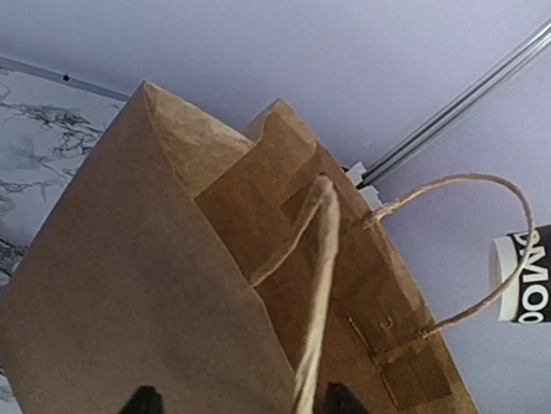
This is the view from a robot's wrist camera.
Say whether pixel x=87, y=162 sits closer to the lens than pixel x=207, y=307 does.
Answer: Nope
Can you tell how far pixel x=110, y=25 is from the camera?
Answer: 526 millimetres
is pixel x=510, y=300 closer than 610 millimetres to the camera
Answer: Yep
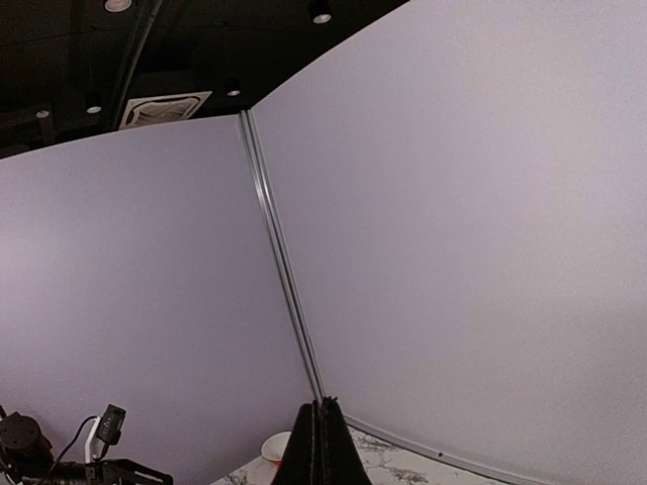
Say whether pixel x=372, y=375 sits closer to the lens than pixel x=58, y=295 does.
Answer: Nope
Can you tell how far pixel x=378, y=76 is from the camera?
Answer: 609 millimetres
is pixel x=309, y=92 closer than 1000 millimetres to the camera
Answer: Yep
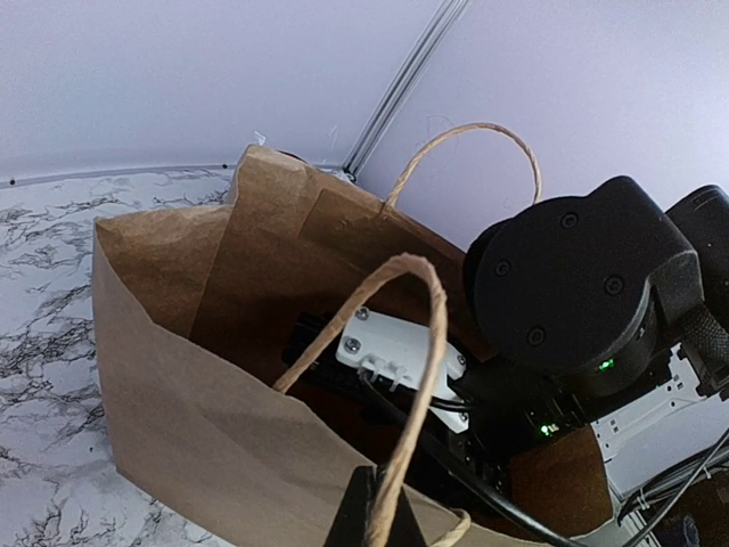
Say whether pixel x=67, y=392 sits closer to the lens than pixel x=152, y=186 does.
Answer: Yep
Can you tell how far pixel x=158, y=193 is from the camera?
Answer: 554 millimetres
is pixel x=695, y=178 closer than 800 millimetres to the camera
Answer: Yep
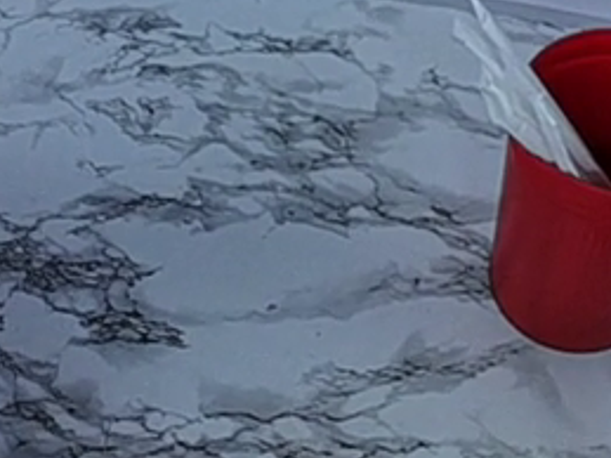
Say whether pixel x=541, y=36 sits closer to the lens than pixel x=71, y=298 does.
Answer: Nope
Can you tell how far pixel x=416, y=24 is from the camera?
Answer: 606 millimetres
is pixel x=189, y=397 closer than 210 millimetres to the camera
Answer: Nope
